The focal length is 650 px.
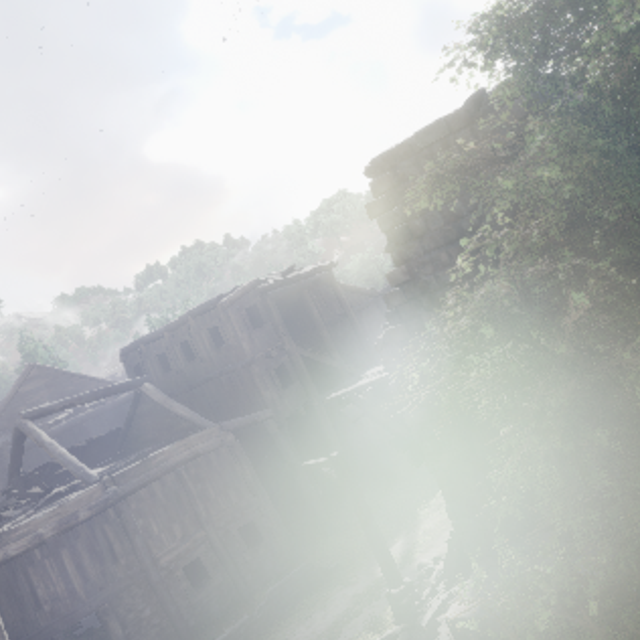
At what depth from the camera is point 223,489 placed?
24234mm

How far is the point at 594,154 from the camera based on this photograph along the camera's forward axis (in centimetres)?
591

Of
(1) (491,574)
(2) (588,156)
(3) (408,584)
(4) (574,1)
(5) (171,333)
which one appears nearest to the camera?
(2) (588,156)

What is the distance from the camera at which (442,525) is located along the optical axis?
21920 millimetres

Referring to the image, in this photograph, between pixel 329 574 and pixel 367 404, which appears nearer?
pixel 367 404

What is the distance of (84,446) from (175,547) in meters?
8.35

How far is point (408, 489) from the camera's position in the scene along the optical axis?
92.7ft

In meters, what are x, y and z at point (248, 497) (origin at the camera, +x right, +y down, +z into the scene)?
(-2.54, 6.57, 24.71)

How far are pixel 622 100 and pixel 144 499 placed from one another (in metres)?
20.2

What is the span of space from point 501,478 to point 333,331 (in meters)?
29.2

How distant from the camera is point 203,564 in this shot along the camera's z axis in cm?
2285

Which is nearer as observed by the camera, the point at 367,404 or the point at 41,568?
the point at 367,404

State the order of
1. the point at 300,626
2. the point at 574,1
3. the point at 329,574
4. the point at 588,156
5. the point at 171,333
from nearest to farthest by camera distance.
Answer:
1. the point at 588,156
2. the point at 574,1
3. the point at 300,626
4. the point at 329,574
5. the point at 171,333

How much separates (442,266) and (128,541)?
1417 cm

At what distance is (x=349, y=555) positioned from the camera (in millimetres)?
23280

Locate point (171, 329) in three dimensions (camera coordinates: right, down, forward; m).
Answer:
(-6.57, 0.38, 30.08)

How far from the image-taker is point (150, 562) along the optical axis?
71.2 feet

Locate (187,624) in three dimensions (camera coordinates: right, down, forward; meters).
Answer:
(-4.19, 9.90, 21.93)

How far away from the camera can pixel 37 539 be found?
20.0m

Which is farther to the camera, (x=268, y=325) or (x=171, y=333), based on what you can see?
(x=171, y=333)

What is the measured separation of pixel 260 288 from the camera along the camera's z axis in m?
28.3

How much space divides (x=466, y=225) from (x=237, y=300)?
15711mm

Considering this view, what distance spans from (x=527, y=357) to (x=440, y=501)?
19.9 meters
